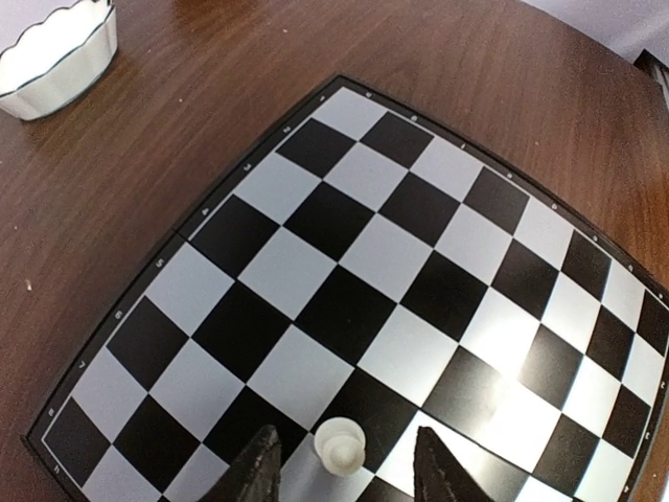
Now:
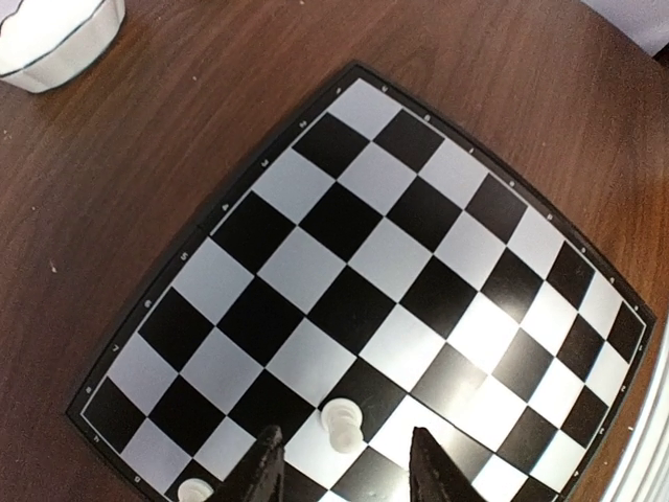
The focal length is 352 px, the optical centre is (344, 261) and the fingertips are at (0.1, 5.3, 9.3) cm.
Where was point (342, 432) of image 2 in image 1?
[341, 454]
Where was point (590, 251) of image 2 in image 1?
[602, 239]
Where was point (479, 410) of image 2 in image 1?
[507, 424]
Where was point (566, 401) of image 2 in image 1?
[603, 404]
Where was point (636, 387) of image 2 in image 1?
out of view
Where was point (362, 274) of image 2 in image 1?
[355, 274]
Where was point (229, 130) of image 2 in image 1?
[213, 143]
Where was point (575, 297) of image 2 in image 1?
[595, 288]
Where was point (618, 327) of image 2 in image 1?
[645, 318]
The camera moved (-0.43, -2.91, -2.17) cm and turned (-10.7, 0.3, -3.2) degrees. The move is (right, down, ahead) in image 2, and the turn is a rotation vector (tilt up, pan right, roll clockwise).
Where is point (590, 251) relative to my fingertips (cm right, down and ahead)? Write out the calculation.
Match in image 1: (602, 239)
Lens distortion: large, but it mostly cancels out here
Without the rotation = (602, 239) rotated by (10.7, -0.3, 3.2) degrees = (608, 187)
Parallax in y = 187 - 251 = -64 px
Pixels from centre = 187 - 261 = -74 px
Depth = (focal length × move down - pixels from centre × move ahead) / parallax = (352 × (-2.91) - (-74) × (-2.17)) / (-64) = (-1024.32 - 160.58) / (-64) = -1184.9 / (-64) = 18.5 cm
Right of the camera ≈ 15.5 cm
Down from the camera ≈ -0.6 cm
From the fingertips = (right, down, depth) - fingertips = (15.5, -0.6, 18.5) - (0.1, 5.3, 9.3) = (15.4, -5.9, 9.2) cm
Between the fingers? no
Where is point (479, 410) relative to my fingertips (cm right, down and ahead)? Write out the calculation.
Match in image 1: (507, 424)
Lens distortion: large, but it mostly cancels out here
Without the rotation = (507, 424) rotated by (10.7, -0.3, 3.2) degrees = (487, 357)
Parallax in y = 357 - 410 = -53 px
Pixels from centre = 357 - 261 = 96 px
Depth = (focal length × move down - pixels from centre × move ahead) / parallax = (352 × (-2.91) - 96 × (-2.17)) / (-53) = (-1024.32 - (-208.32)) / (-53) = -816 / (-53) = 15.4 cm
Right of the camera ≈ 6.6 cm
Down from the camera ≈ 7.3 cm
From the fingertips = (right, down, depth) - fingertips = (6.6, 7.3, 15.4) - (0.1, 5.3, 9.3) = (6.5, 2.0, 6.1) cm
Between the fingers? no
